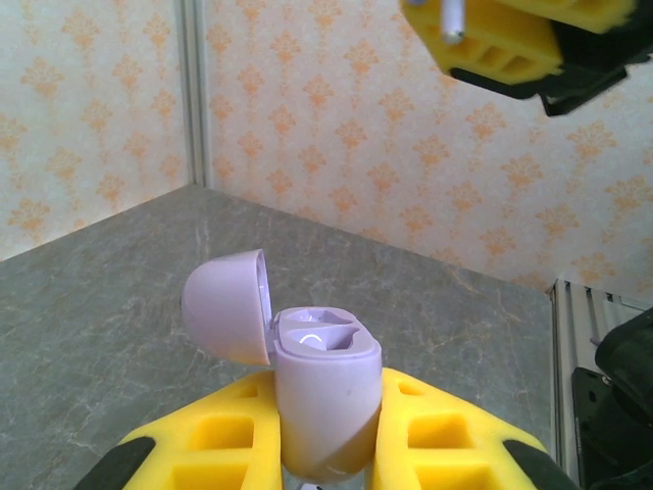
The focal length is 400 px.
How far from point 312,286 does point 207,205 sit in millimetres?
311

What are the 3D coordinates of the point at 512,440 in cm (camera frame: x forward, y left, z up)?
(6.1, -2.9, -3.0)

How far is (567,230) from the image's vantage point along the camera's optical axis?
610 millimetres

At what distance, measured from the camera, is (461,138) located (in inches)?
24.59

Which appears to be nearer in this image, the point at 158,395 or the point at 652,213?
the point at 158,395

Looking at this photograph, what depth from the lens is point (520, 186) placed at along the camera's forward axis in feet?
2.015

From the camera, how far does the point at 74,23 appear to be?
580 millimetres

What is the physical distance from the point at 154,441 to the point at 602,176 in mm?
667

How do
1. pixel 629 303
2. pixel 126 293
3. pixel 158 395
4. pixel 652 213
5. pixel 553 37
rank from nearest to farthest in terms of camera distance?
pixel 553 37
pixel 158 395
pixel 126 293
pixel 652 213
pixel 629 303

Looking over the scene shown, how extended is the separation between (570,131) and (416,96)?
0.737 feet

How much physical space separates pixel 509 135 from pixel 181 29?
23.90 inches

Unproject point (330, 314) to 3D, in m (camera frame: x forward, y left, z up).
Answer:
(0.093, -0.002, -0.016)

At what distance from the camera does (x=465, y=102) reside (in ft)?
1.961

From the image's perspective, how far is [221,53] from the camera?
751 millimetres

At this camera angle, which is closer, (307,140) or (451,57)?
(451,57)

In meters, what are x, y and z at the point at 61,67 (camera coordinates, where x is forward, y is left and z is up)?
(0.581, 0.380, 0.260)

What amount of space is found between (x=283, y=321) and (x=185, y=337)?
0.411 metres

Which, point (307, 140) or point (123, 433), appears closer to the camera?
point (123, 433)

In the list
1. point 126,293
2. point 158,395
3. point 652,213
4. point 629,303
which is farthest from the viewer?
point 629,303

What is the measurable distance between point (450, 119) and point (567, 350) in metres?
0.366

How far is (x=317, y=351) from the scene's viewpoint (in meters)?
0.070

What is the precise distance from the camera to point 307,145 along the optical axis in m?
0.751

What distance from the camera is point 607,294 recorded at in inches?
24.19
